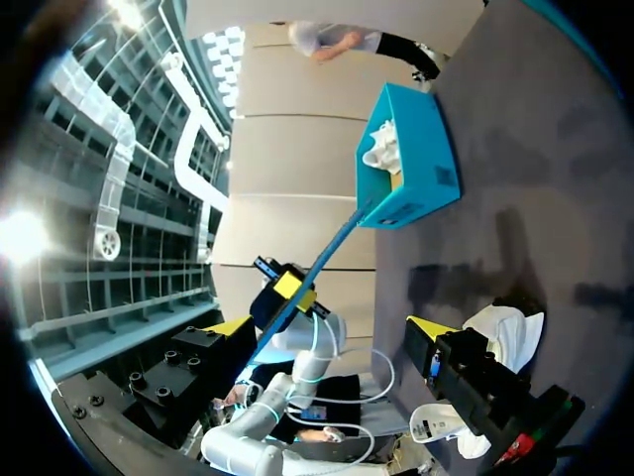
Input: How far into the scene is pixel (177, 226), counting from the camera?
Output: 4.61 m.
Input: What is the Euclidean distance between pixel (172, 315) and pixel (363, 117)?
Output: 6.02 m.
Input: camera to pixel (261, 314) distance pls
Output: 0.30 m.
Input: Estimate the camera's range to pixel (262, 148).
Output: 1.75 m.
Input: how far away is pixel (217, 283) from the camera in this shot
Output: 1.59 m.
